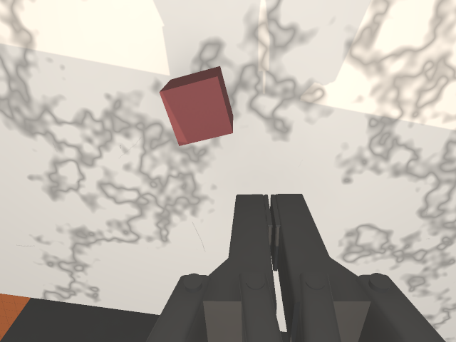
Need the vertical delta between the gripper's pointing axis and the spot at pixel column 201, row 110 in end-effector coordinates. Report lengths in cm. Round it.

up 4 cm

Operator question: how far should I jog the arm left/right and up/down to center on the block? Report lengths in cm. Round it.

left 3 cm / up 4 cm

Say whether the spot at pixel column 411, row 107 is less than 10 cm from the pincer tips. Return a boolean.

true

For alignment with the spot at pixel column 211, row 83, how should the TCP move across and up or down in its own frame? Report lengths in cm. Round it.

left 2 cm / up 5 cm

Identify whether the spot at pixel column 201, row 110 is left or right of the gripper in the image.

left

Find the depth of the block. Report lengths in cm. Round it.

approximately 10 cm

